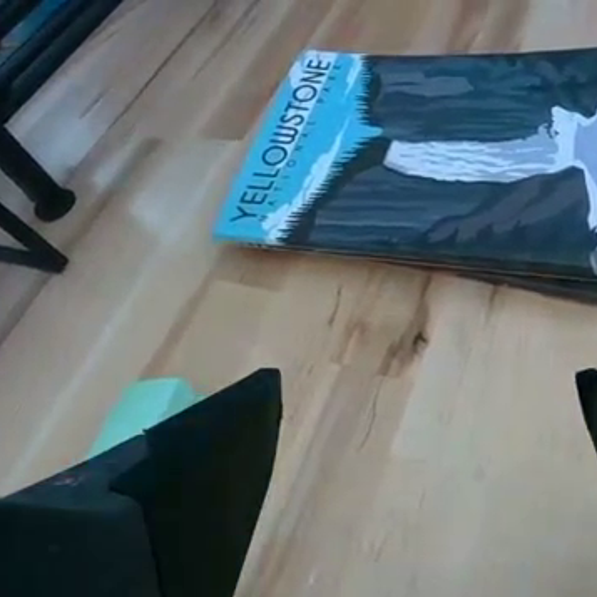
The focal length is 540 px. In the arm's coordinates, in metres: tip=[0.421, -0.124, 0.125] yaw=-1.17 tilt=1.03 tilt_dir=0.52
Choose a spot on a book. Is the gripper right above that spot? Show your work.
Book: at (467, 164)
Spot straight below the gripper: (468, 550)
Gap right in the picture ≈ 0.022 m
Gap up in the picture ≈ 0.186 m
Picture right, in the arm's axes = (cos(yaw), sin(yaw)) = (cos(-1.17), sin(-1.17)) = (0.390, -0.921)
Picture up, in the arm's axes = (-sin(yaw), cos(yaw)) = (0.921, 0.390)
Move = gap right × picture right + gap up × picture up = 0.022 × (0.390, -0.921) + 0.186 × (0.921, 0.390) = (0.180, 0.052) m
Goal = tip + move = (0.421, -0.124) + (0.180, 0.052) = (0.601, -0.072) m
Distance to move = √(0.180² + 0.052²) = 0.187 m
Lined up (within 0.02 m)? 0.187 ≥ 0.02, so no
